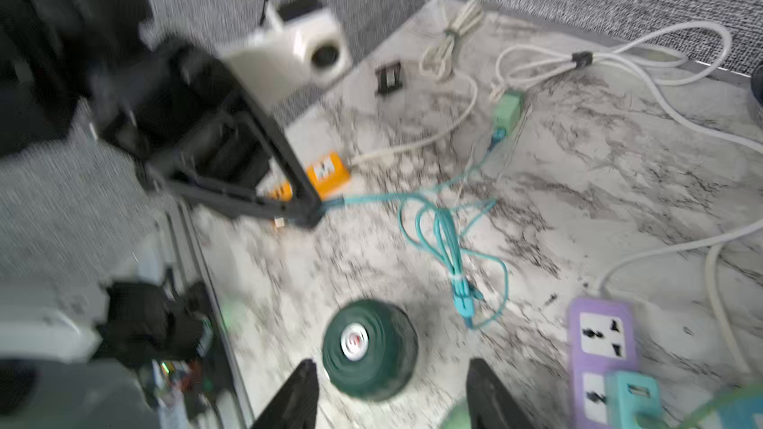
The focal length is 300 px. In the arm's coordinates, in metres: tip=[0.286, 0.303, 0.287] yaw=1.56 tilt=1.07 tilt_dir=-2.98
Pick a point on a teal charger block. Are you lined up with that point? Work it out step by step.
Teal charger block: at (632, 390)
Spot straight below the gripper: (474, 408)
Error right in the picture ≈ 0.122 m
Error up in the picture ≈ 0.009 m
Picture right, in the arm's axes = (cos(yaw), sin(yaw)) = (cos(1.56), sin(1.56)) = (0.011, 1.000)
Picture up, in the arm's axes = (-sin(yaw), cos(yaw)) = (-1.000, 0.011)
Move = error right · picture right + error up · picture up = 0.122 · (0.011, 1.000) + 0.009 · (-1.000, 0.011) = (-0.008, 0.122) m
New position = tip + move = (0.286, 0.303) + (-0.008, 0.122) = (0.278, 0.425) m
Distance to move = √((-0.008)² + 0.122²) = 0.122 m
Lined up (within 0.02 m)? 0.122 ≥ 0.02, so no
